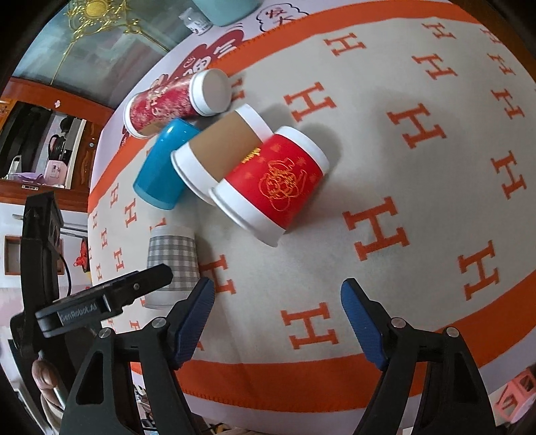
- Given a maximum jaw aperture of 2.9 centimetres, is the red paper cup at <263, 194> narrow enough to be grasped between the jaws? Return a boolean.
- False
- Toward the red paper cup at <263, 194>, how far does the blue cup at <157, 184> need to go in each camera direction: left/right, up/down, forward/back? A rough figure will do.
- Right 13 centimetres, then down 3 centimetres, then back 7 centimetres
